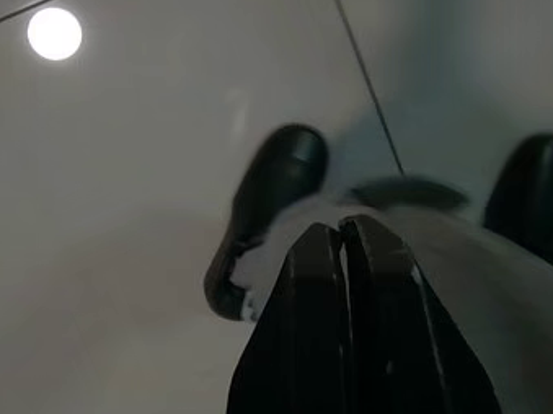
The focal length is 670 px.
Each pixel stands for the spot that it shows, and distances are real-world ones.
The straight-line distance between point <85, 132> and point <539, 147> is 453 mm.
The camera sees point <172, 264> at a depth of 670 mm.
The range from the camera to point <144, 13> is 619 mm.
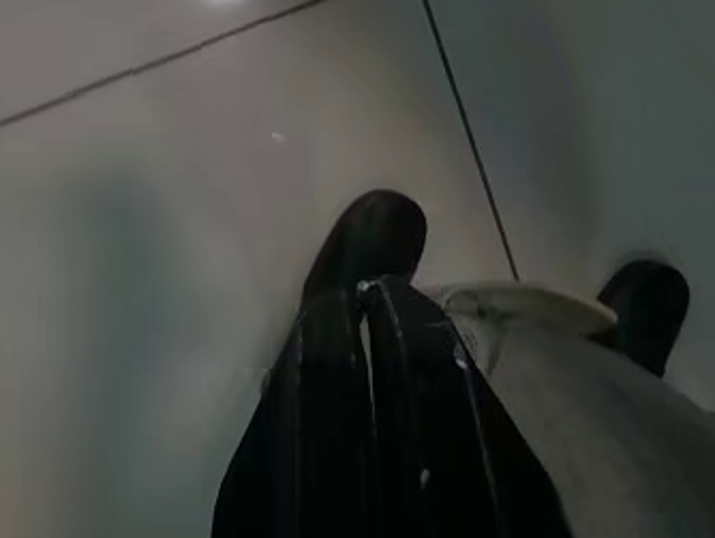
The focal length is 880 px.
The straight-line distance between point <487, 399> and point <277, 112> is 571 mm.
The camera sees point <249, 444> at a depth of 81 mm.
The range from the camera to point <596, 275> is 724 mm.
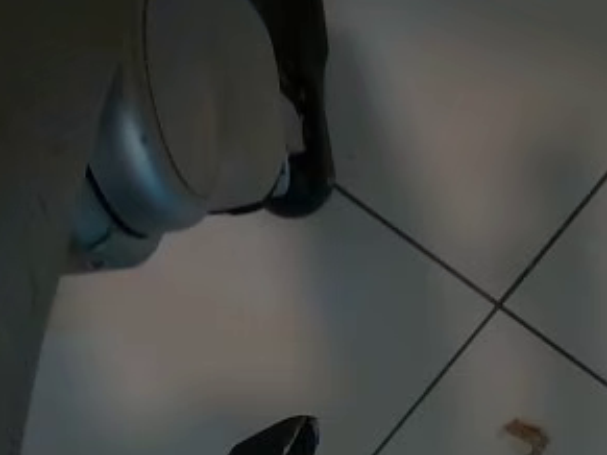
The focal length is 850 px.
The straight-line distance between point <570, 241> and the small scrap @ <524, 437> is 163 mm.
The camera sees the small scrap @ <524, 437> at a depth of 651 mm.
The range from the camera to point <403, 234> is 629 mm.
